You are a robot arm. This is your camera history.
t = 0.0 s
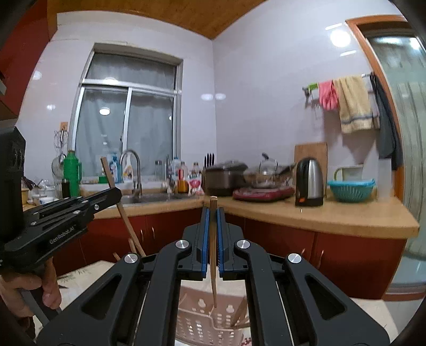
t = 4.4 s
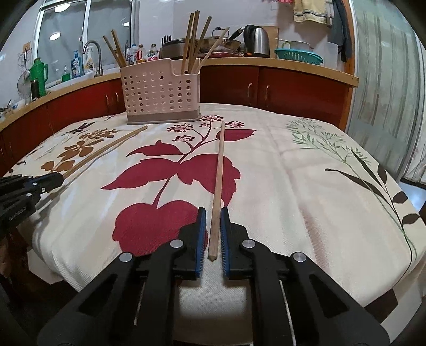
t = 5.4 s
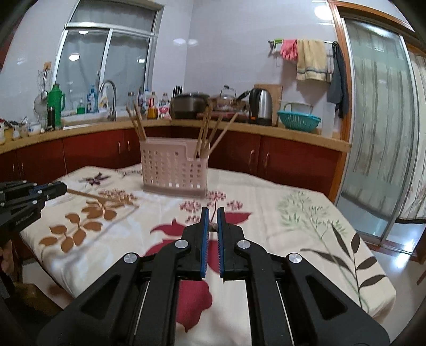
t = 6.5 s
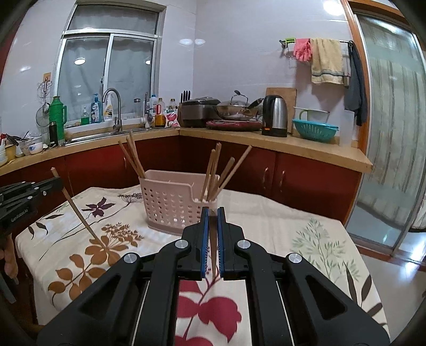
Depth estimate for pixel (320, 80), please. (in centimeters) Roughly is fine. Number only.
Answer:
78
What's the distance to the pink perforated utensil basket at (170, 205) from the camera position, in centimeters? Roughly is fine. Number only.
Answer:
37
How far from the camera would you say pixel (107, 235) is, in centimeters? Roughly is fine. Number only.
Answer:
35
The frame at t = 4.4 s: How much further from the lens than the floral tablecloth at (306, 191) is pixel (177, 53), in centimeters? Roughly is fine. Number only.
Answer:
81
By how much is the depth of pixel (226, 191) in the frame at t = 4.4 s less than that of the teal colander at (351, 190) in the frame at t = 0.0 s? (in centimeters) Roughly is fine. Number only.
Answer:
41
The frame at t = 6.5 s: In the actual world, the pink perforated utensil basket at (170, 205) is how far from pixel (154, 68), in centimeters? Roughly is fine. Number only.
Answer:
171
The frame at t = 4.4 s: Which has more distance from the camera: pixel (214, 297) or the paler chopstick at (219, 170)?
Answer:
paler chopstick at (219, 170)
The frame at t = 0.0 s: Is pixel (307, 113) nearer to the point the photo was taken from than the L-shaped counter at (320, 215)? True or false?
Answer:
False.
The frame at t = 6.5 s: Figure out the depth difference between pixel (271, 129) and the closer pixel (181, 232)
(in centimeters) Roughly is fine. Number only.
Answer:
43
